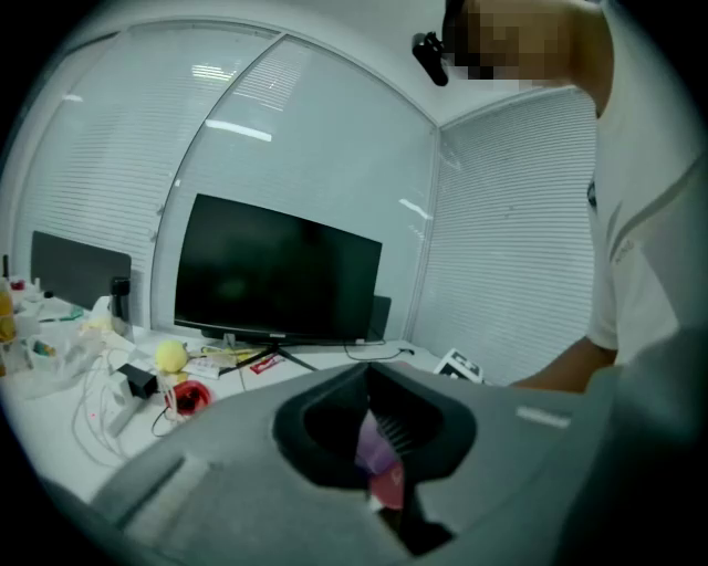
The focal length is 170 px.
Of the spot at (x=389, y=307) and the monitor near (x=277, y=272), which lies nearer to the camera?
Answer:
The monitor near (x=277, y=272)
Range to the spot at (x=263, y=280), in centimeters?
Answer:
About 46.0 centimeters
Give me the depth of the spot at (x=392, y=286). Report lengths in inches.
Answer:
About 37.9 inches
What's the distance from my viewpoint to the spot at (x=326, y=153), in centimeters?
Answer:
About 66.0 centimeters
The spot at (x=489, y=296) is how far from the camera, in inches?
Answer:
About 27.6 inches
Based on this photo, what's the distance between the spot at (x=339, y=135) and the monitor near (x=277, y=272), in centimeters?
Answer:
About 74.3 centimeters
